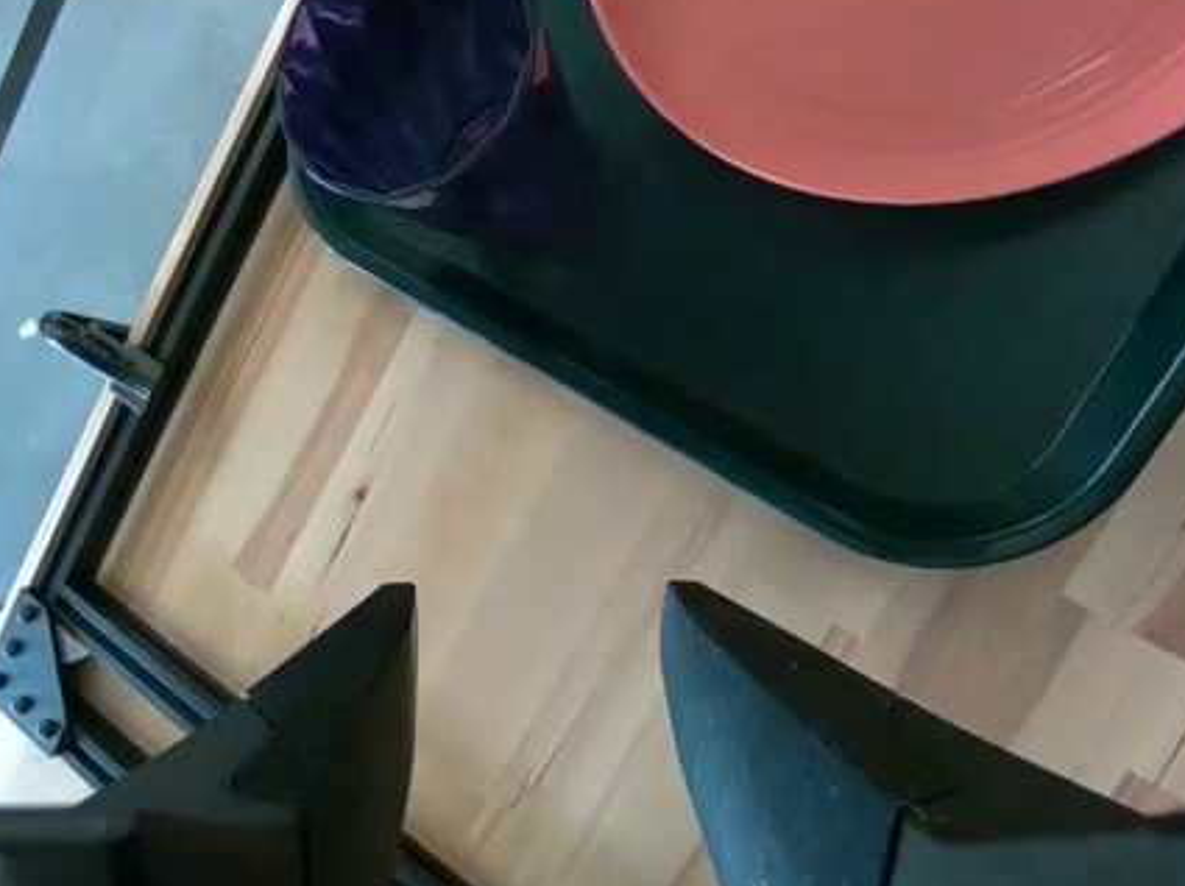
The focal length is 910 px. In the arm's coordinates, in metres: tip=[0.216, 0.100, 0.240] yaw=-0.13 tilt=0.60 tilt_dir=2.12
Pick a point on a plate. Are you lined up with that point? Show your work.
Plate: at (913, 82)
Going straight down, the gripper lands at: (762, 582)
Error right in the picture ≈ 0.059 m
Error up in the picture ≈ 0.179 m
Picture right, in the arm's axes = (cos(yaw), sin(yaw)) = (cos(-0.13), sin(-0.13)) = (0.992, -0.130)
Picture up, in the arm's axes = (-sin(yaw), cos(yaw)) = (0.130, 0.992)
Move = error right × picture right + error up × picture up = 0.059 × (0.992, -0.130) + 0.179 × (0.130, 0.992) = (0.082, 0.170) m
Goal = tip + move = (0.216, 0.100) + (0.082, 0.170) = (0.298, 0.270) m
Distance to move = √(0.082² + 0.170²) = 0.189 m
Lined up (within 0.02 m)? 0.189 ≥ 0.02, so no
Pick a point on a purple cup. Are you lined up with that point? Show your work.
Purple cup: at (427, 118)
Going straight down, the gripper lands at: (762, 582)
Error right in the picture ≈ -0.110 m
Error up in the picture ≈ 0.176 m
Picture right, in the arm's axes = (cos(yaw), sin(yaw)) = (cos(-0.13), sin(-0.13)) = (0.992, -0.130)
Picture up, in the arm's axes = (-sin(yaw), cos(yaw)) = (0.130, 0.992)
Move = error right × picture right + error up × picture up = -0.110 × (0.992, -0.130) + 0.176 × (0.130, 0.992) = (-0.086, 0.189) m
Goal = tip + move = (0.216, 0.100) + (-0.086, 0.189) = (0.130, 0.289) m
Distance to move = √((-0.086)² + 0.189²) = 0.208 m
Lined up (within 0.02 m)? 0.208 ≥ 0.02, so no
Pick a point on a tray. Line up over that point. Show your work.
Tray: at (924, 366)
Going straight down, the gripper lands at: (762, 582)
Error right in the picture ≈ 0.058 m
Error up in the picture ≈ 0.077 m
Picture right, in the arm's axes = (cos(yaw), sin(yaw)) = (cos(-0.13), sin(-0.13)) = (0.992, -0.130)
Picture up, in the arm's axes = (-sin(yaw), cos(yaw)) = (0.130, 0.992)
Move = error right × picture right + error up × picture up = 0.058 × (0.992, -0.130) + 0.077 × (0.130, 0.992) = (0.068, 0.069) m
Goal = tip + move = (0.216, 0.100) + (0.068, 0.069) = (0.284, 0.169) m
Distance to move = √(0.068² + 0.069²) = 0.097 m
Lined up to begin with (within 0.02 m)? 0.097 ≥ 0.02, so no
